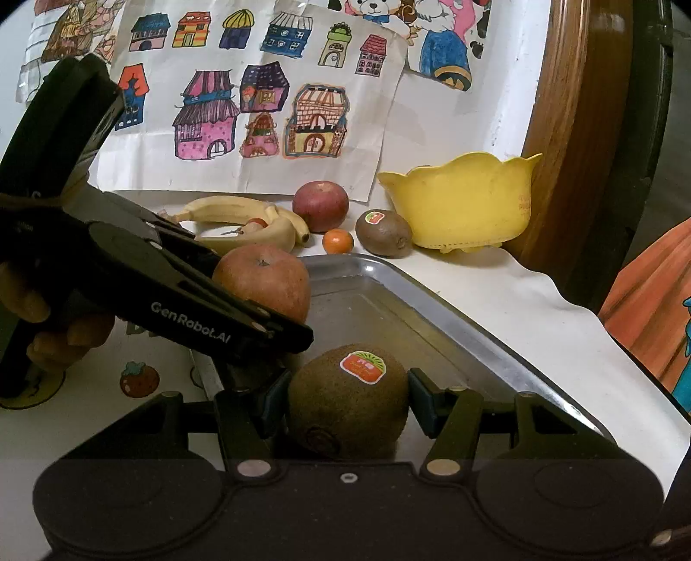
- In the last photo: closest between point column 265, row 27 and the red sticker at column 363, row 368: red sticker at column 363, row 368
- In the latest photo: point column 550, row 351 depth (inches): 10.5
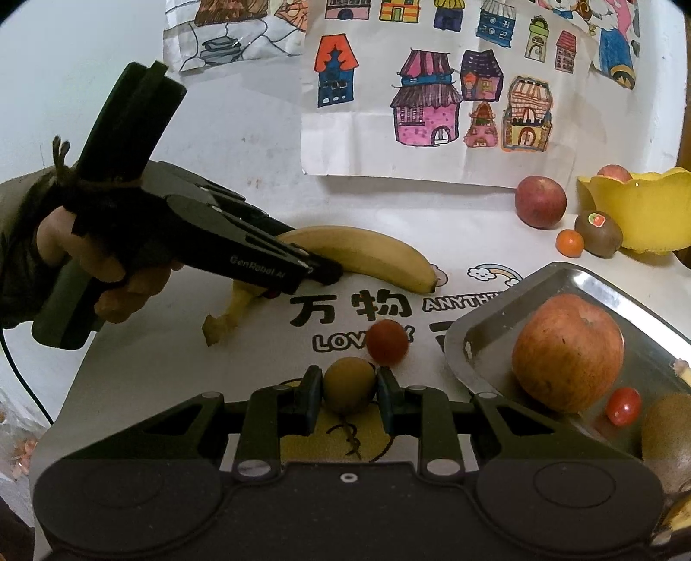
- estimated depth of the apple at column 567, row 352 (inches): 5.1
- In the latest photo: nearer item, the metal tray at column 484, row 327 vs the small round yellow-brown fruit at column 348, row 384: small round yellow-brown fruit
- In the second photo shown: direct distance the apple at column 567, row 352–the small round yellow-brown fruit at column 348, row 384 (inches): 4.2
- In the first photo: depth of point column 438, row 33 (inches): 13.5
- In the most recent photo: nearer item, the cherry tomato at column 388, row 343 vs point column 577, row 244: cherry tomato at column 388, row 343
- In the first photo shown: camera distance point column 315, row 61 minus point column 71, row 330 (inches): 8.9
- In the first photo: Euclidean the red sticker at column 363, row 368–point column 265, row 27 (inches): 15.0
